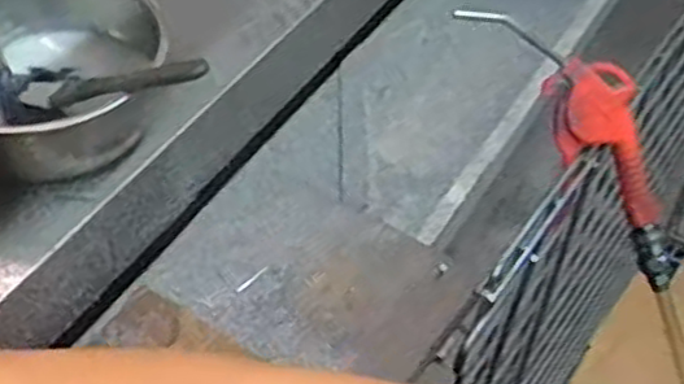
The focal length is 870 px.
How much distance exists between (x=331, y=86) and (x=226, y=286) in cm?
34.9

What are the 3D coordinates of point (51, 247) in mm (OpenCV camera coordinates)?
(-207, 39, 614)

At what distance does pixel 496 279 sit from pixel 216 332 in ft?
0.664

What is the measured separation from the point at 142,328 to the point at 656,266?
1.288 feet

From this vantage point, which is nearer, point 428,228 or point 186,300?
point 186,300

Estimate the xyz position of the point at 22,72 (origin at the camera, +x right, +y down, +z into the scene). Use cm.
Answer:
(-25.7, -9.7, 69.5)

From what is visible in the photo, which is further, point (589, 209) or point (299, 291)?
point (589, 209)

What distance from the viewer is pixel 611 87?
647 millimetres

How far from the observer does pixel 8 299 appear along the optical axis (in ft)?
1.928

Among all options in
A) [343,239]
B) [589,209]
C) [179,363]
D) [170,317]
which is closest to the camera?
[179,363]

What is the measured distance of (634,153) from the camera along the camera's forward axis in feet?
2.179

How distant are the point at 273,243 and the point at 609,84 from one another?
27.9cm

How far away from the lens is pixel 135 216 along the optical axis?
2.249 feet

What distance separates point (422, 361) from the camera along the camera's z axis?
2.012 feet

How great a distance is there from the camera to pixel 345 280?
26.41 inches

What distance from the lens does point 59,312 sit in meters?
0.634

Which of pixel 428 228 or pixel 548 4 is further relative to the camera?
pixel 548 4

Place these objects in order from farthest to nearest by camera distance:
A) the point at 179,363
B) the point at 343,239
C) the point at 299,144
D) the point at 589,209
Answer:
the point at 299,144, the point at 589,209, the point at 343,239, the point at 179,363

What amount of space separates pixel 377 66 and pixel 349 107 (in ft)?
0.265

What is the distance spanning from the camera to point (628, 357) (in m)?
1.347

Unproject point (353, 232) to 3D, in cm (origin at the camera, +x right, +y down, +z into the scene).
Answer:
(0.9, 3.3, 70.5)

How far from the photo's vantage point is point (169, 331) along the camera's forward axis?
617 millimetres

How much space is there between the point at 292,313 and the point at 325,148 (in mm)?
264
